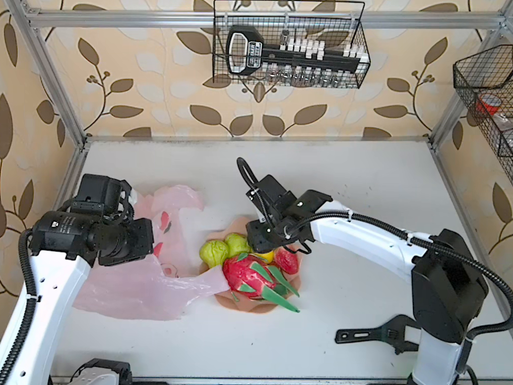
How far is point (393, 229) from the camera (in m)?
0.531
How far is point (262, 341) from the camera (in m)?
0.834
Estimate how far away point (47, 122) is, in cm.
107.8
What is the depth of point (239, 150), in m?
1.208
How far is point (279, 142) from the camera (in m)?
1.237
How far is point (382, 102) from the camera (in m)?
1.155
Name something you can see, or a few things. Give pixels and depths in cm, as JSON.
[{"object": "black socket set holder", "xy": [303, 61], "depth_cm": 85.4}]
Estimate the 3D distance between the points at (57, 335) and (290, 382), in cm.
53.3
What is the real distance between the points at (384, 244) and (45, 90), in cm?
100.0
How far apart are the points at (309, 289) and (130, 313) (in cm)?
42.7
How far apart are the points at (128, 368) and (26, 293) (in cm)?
34.3
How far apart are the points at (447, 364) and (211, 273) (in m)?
0.424
